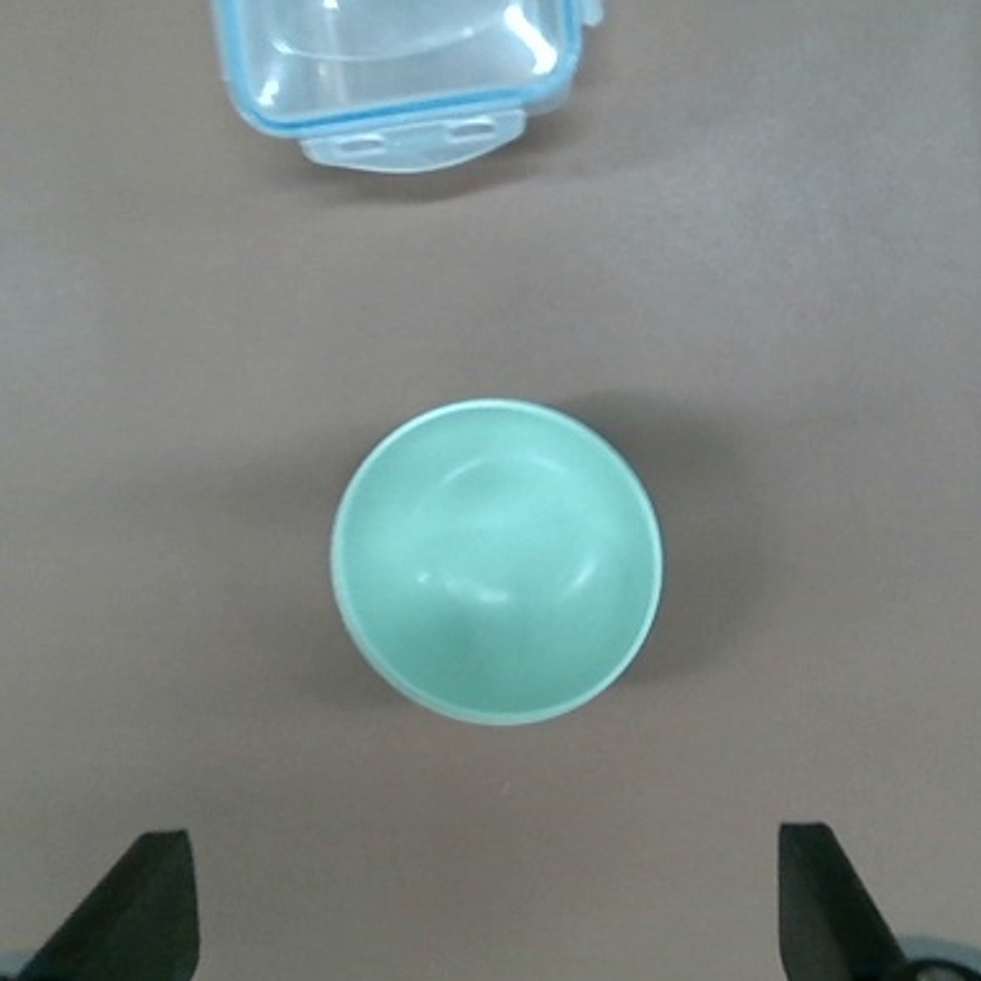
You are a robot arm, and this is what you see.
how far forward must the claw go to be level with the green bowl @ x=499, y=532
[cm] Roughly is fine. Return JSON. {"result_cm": 28}
